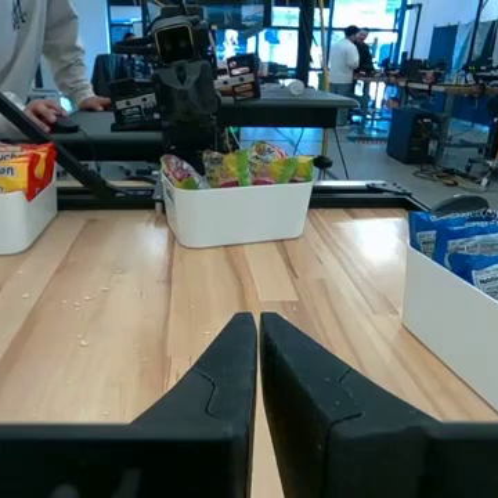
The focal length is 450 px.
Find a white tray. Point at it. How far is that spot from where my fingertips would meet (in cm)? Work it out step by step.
Where the fingertips would meet: at (260, 327), depth ~ 10.9 cm
White tray: at (238, 215), depth ~ 58.6 cm
Forward = object depth - fingertip depth = 58.6 - 10.9 = 47.7 cm
Right of the fingertips ~ 1.8 cm
Down from the fingertips ~ -6.6 cm
Total distance = sqrt(forward**2 + right**2 + down**2) = sqrt(47.7**2 + 1.8**2 + (-6.6)**2) = 48.2 cm
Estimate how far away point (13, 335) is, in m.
0.404
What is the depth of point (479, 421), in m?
0.318
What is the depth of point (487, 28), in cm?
384.6
